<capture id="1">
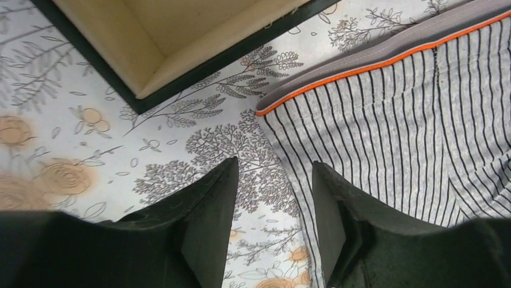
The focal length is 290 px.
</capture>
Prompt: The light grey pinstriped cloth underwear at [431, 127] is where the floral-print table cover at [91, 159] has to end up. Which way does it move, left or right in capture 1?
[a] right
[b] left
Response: a

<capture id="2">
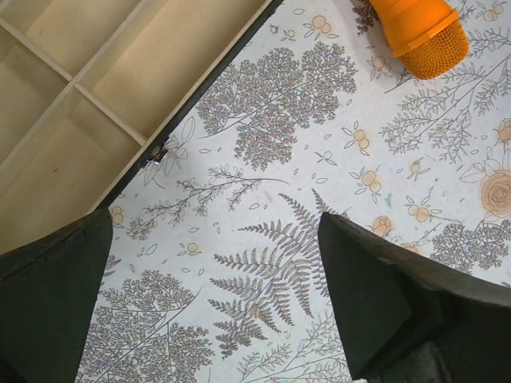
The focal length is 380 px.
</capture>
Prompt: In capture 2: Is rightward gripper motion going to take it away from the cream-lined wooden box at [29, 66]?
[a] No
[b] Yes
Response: b

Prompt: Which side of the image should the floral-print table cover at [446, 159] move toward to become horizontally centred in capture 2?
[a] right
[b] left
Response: b

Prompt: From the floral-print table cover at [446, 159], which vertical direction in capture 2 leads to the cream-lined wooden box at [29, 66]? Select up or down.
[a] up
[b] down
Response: a

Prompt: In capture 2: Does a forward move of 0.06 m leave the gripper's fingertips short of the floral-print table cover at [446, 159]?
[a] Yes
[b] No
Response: a

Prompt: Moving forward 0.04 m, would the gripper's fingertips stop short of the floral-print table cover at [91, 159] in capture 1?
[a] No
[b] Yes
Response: a

